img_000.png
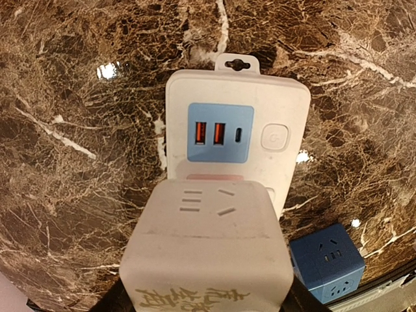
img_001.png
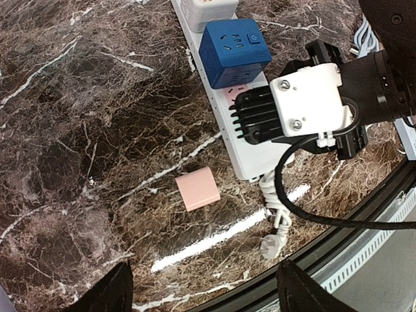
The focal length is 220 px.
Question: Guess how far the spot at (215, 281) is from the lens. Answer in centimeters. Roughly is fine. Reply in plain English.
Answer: The spot at (215, 281) has a depth from the camera of 27 cm.

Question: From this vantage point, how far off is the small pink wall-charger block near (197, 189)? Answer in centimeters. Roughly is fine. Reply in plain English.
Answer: In camera coordinates, the small pink wall-charger block near (197, 189) has a depth of 25 cm.

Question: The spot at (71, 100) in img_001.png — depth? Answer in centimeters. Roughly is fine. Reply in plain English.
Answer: Relative to the camera, the spot at (71, 100) in img_001.png sits at a depth of 26 cm.

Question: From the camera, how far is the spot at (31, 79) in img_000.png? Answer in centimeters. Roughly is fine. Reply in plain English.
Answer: The camera sees the spot at (31, 79) in img_000.png at a depth of 13 cm.

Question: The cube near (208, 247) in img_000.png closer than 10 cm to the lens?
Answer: yes

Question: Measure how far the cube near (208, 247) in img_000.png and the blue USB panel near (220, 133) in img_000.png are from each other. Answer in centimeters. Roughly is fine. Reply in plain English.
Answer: The cube near (208, 247) in img_000.png and the blue USB panel near (220, 133) in img_000.png sit about 7 cm from each other.

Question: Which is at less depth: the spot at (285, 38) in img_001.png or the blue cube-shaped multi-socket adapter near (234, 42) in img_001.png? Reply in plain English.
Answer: Of the spot at (285, 38) in img_001.png and the blue cube-shaped multi-socket adapter near (234, 42) in img_001.png, the lower depth value goes to the blue cube-shaped multi-socket adapter near (234, 42) in img_001.png.

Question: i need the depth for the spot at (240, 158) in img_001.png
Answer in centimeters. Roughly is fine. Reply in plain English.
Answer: The spot at (240, 158) in img_001.png appears at a camera distance of 26 cm.

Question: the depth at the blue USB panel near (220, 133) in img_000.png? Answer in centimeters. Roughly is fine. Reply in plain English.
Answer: Along the camera's viewing axis, the blue USB panel near (220, 133) in img_000.png is 12 cm out.

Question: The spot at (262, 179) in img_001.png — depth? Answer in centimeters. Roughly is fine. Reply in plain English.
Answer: The camera's distance to the spot at (262, 179) in img_001.png comes out to 28 cm.

